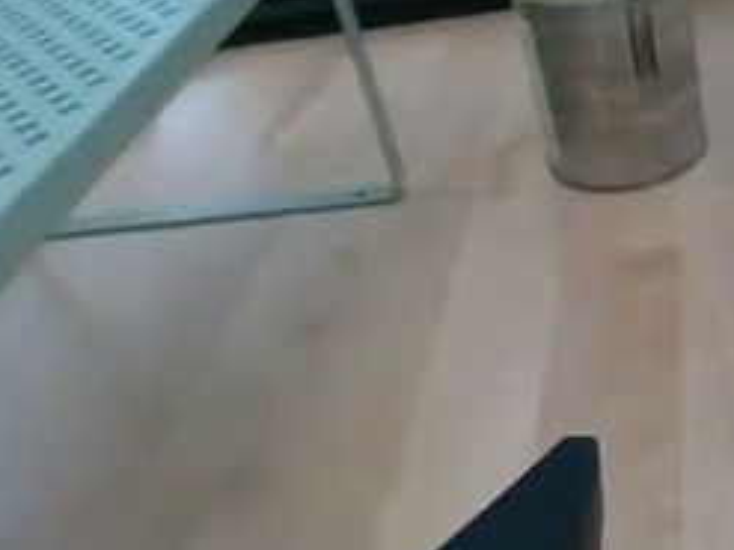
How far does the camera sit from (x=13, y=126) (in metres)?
0.279

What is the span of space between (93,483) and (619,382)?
7.49 inches

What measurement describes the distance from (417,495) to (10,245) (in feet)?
0.471

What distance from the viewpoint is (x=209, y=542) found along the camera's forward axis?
32.8cm

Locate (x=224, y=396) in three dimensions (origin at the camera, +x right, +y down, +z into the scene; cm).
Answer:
(-5.1, 4.6, 38.7)

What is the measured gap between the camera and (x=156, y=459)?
0.370 metres

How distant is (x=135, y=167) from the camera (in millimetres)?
580

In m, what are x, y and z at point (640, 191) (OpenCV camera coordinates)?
(0.121, -0.037, 0.415)

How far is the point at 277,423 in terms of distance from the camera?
1.200ft

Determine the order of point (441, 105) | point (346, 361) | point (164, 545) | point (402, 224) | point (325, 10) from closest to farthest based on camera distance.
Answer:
point (164, 545), point (346, 361), point (402, 224), point (441, 105), point (325, 10)

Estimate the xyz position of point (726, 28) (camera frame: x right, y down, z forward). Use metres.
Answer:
(0.203, -0.142, 0.521)

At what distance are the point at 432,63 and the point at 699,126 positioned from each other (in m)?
0.210

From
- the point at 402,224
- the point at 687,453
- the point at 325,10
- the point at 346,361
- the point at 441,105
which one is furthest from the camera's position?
the point at 325,10

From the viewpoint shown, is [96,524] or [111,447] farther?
[111,447]

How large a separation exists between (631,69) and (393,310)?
14.0 centimetres

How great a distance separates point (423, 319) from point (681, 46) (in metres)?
0.159

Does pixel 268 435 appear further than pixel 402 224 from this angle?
No

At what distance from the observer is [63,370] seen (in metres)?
0.436

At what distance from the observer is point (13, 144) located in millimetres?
269

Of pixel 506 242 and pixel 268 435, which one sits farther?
pixel 506 242

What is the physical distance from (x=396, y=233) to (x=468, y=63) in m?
0.174

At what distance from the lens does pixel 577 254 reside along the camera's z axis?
1.286ft

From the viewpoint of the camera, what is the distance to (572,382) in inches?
13.08
